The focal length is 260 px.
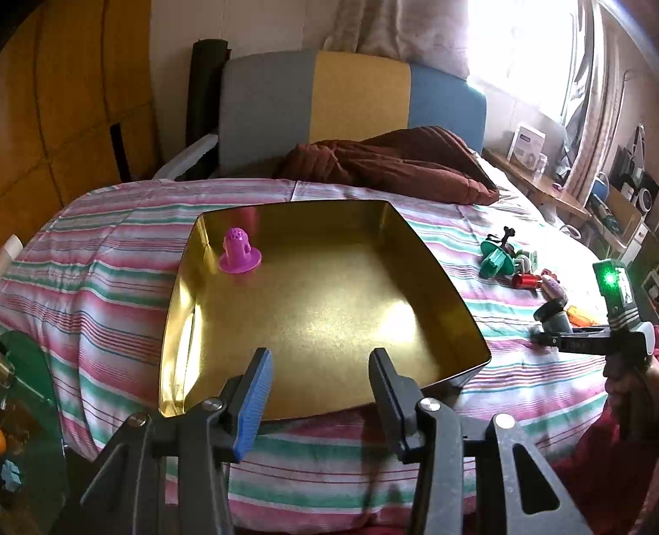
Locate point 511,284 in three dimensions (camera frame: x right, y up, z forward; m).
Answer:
(0.307, -0.023, 0.367)

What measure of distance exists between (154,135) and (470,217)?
4.938 feet

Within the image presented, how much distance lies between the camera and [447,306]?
25.7 centimetres

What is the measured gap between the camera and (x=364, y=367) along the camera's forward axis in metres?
0.240

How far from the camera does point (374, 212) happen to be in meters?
0.385

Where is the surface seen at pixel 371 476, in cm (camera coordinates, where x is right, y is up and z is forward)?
(3.6, -16.7, 16.1)

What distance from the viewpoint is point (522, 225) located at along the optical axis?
545 millimetres

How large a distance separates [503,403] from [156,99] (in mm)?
1725

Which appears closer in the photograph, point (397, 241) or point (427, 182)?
point (397, 241)

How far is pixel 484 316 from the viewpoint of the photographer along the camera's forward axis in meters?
0.302

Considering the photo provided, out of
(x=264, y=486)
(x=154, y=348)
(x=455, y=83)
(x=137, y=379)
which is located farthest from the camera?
(x=455, y=83)

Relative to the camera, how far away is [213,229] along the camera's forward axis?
0.343 m

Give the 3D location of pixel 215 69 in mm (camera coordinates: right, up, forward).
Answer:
(-480, 876, 821)

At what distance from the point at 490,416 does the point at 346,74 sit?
1088 mm

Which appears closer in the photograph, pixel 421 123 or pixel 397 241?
pixel 397 241

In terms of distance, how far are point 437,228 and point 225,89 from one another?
97.7 centimetres

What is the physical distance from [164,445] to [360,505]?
17.7 cm

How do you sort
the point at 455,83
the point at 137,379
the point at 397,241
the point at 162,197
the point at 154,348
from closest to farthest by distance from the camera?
the point at 137,379 → the point at 154,348 → the point at 397,241 → the point at 162,197 → the point at 455,83

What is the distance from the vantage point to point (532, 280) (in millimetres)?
352

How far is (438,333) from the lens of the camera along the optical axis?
266 mm

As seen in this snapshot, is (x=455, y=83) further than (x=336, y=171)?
Yes

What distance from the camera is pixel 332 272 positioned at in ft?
1.099

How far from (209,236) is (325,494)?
343 mm
